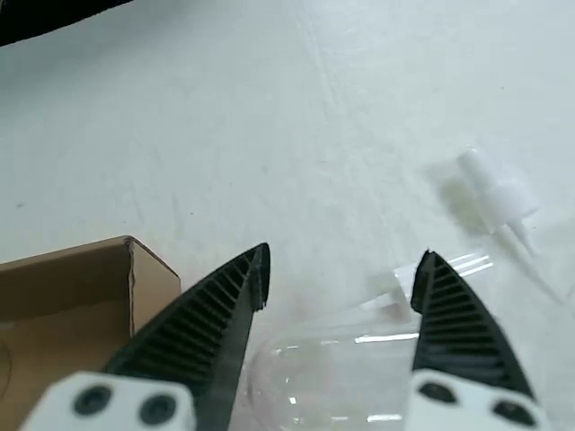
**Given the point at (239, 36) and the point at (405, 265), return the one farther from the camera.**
point at (239, 36)

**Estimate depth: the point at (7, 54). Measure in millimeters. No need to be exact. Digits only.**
369

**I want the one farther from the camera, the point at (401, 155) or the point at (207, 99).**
point at (207, 99)

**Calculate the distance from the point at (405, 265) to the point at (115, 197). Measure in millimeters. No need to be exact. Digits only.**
183

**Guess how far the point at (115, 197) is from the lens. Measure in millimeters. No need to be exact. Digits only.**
260

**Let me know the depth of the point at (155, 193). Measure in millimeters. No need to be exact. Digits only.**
256

